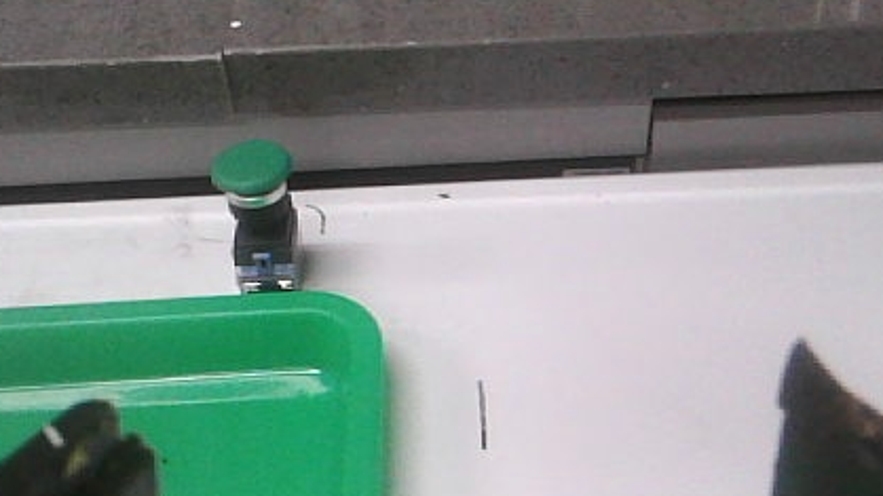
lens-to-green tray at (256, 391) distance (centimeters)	47.6
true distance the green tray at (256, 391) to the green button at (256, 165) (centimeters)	10.4
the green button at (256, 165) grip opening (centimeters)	3.7
